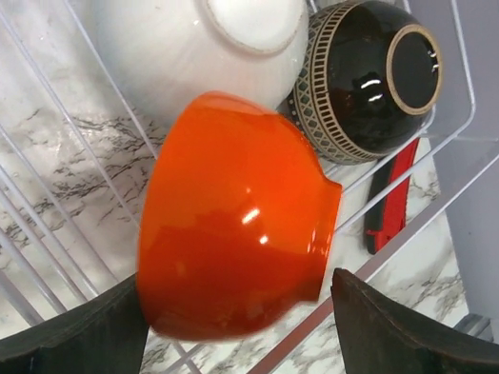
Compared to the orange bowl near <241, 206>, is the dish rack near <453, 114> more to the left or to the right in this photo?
right
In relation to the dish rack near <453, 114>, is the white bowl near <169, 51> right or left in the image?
left
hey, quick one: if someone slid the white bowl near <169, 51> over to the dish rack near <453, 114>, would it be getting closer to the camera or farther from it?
farther
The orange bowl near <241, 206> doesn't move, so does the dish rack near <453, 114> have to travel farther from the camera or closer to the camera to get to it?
closer
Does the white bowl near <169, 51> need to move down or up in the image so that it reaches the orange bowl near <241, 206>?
down
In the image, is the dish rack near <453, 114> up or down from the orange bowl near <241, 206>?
up
